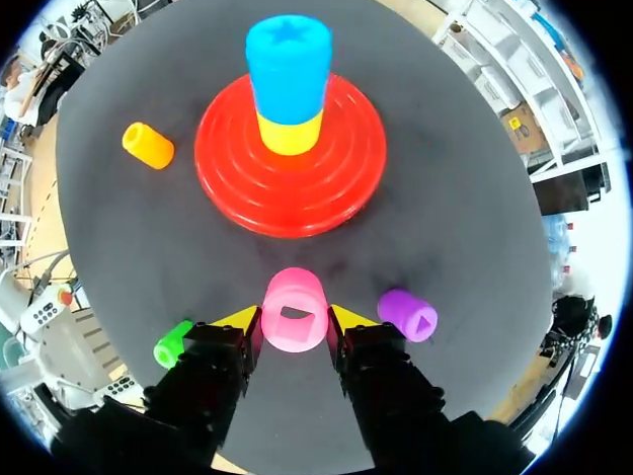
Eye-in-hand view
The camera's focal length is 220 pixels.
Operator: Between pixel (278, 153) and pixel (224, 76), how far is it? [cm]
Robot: About 13.8 cm
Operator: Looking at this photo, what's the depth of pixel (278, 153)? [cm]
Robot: About 15.5 cm
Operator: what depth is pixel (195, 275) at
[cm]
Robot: About 17.0 cm
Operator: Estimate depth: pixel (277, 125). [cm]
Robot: About 11.4 cm
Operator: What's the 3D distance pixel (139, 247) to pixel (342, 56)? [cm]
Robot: About 31.5 cm
